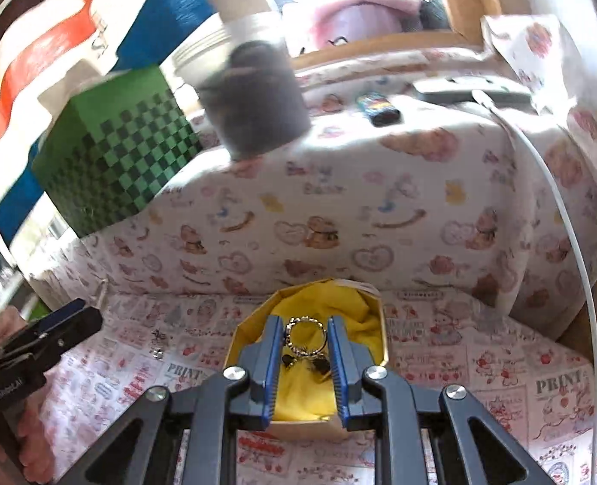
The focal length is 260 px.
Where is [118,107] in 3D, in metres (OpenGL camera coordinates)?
(-0.170, 0.130, -0.182)

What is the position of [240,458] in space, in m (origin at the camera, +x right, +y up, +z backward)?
(-0.045, -0.161, -0.145)

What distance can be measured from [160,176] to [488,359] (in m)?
0.34

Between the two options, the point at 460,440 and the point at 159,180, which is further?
the point at 159,180

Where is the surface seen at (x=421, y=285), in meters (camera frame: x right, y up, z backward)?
(0.113, -0.038, -0.221)

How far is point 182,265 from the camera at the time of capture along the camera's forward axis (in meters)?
0.29

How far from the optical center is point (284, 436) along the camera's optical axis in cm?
14.1

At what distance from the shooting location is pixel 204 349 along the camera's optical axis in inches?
9.69

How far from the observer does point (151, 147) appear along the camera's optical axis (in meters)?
0.23

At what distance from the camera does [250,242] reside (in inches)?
9.27

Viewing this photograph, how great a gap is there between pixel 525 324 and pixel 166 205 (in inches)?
16.12

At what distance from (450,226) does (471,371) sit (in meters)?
0.11

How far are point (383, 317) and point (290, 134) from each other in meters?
0.15

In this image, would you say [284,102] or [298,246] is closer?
[284,102]

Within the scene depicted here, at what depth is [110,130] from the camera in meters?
0.18

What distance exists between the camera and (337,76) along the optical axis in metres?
0.22

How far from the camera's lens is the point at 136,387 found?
226 mm

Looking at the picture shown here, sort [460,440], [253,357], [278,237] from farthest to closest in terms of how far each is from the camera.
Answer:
[278,237]
[253,357]
[460,440]

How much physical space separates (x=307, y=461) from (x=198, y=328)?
192mm

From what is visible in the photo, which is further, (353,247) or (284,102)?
(353,247)

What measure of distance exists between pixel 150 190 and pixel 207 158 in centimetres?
6.5

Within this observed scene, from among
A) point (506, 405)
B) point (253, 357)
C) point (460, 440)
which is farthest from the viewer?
point (506, 405)

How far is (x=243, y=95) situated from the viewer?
165 millimetres
